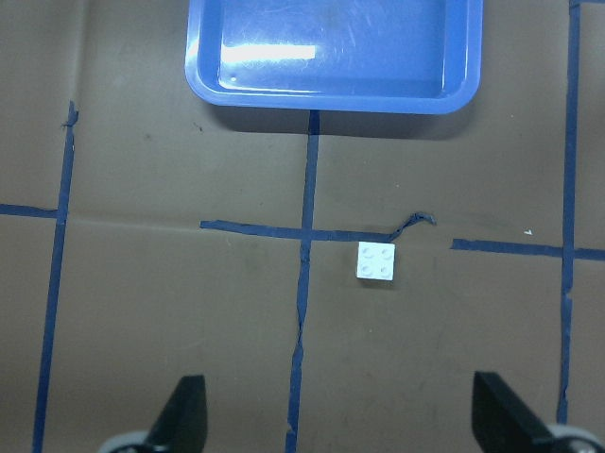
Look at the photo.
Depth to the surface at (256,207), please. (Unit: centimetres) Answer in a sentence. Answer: The surface at (256,207) has a depth from the camera of 41.9cm.
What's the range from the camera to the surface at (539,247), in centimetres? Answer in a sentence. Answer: The depth of the surface at (539,247) is 40.2cm.
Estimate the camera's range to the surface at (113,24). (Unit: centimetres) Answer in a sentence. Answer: The distance from the camera to the surface at (113,24) is 44.2cm.
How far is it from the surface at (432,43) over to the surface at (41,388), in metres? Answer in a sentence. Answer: distance from the surface at (432,43) to the surface at (41,388) is roughly 0.499m
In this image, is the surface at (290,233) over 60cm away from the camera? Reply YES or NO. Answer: NO
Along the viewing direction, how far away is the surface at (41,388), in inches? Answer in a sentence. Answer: The surface at (41,388) has a depth from the camera of 16.4in.
